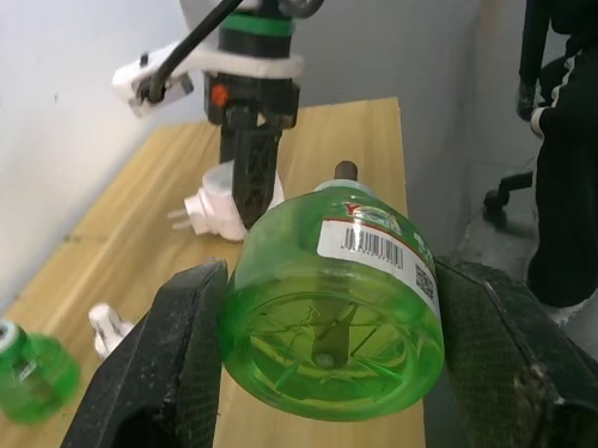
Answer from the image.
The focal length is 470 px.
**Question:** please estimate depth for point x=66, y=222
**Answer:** 44.8 cm

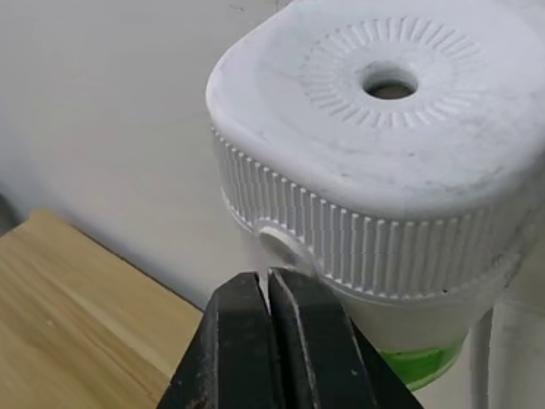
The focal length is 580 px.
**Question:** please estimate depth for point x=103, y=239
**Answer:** 52.2 cm

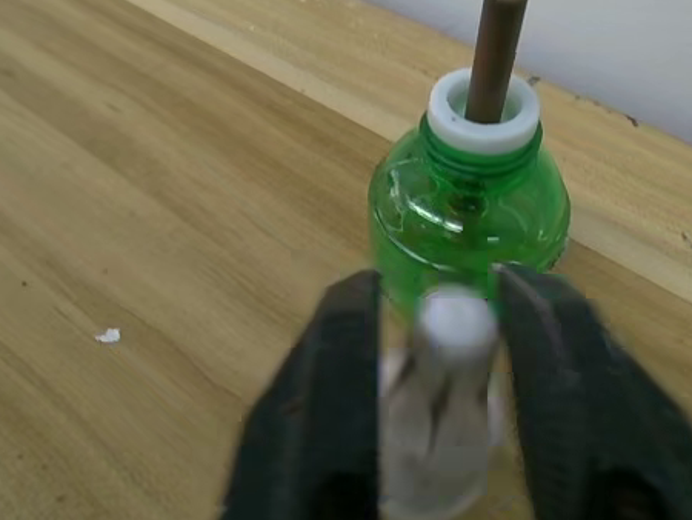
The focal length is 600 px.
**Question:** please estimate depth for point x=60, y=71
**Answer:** 19.9 cm

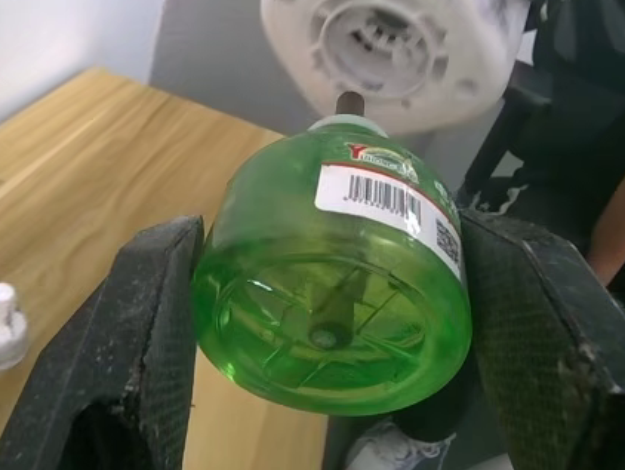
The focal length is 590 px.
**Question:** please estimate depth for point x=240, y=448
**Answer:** 28.6 cm

